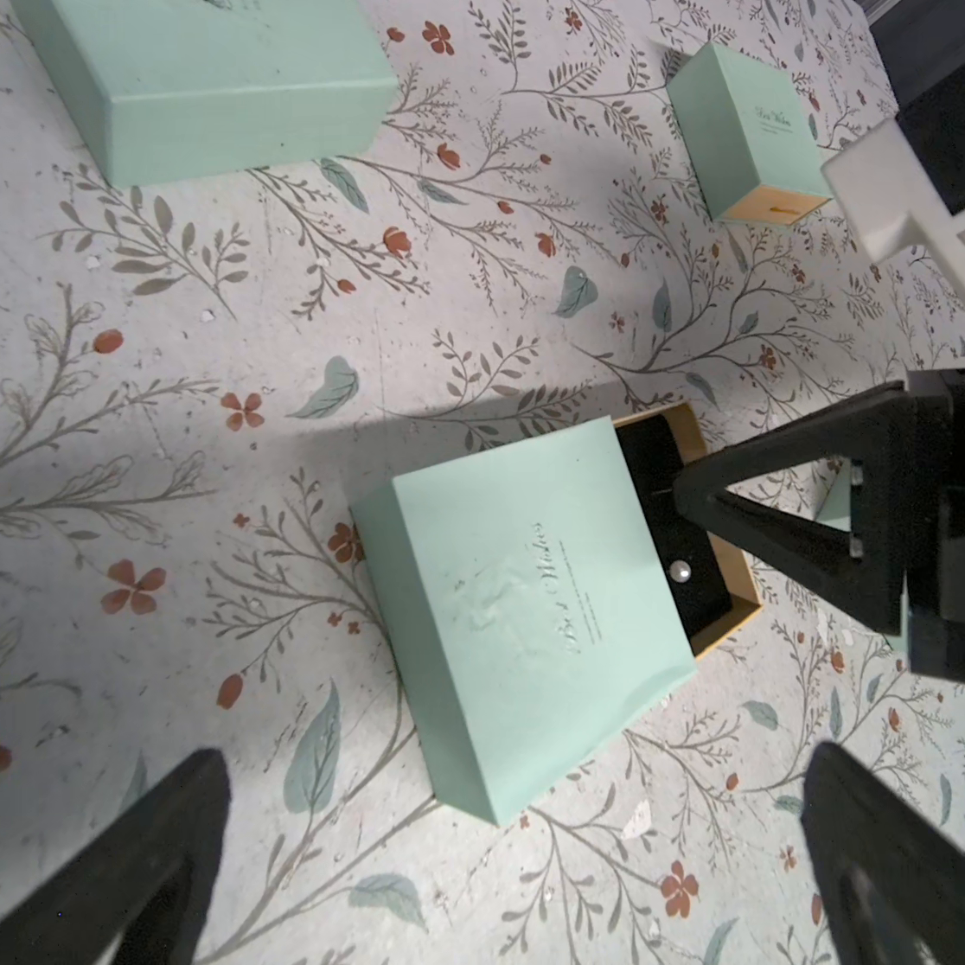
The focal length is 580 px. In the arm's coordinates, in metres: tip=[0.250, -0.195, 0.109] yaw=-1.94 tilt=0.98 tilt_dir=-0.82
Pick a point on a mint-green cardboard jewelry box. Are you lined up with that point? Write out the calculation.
Mint-green cardboard jewelry box: pixel (521, 584)
Going straight down, the gripper lands at: (332, 738)
Error right in the image ≈ 0.041 m
Error up in the image ≈ 0.039 m
Image right, in the arm's axes = (cos(yaw), sin(yaw)) = (cos(-1.94), sin(-1.94)) = (-0.361, -0.933)
Image up, in the arm's axes = (-sin(yaw), cos(yaw)) = (0.933, -0.361)
Move = error right × image right + error up × image up = 0.041 × (-0.361, -0.933) + 0.039 × (0.933, -0.361) = (0.022, -0.052) m
Goal = tip + move = (0.250, -0.195) + (0.022, -0.052) = (0.272, -0.247) m
Length of the move = √(0.022² + (-0.052)²) = 0.056 m
Lined up (within 0.02 m)? 0.056 ≥ 0.02, so no
